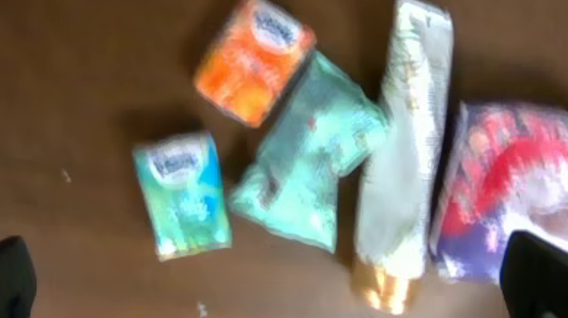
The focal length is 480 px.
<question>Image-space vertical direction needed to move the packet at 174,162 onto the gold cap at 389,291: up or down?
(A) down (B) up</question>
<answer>(A)</answer>
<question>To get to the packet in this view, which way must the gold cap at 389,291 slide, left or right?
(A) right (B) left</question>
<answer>(B)</answer>
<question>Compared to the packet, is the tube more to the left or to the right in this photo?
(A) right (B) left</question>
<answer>(A)</answer>
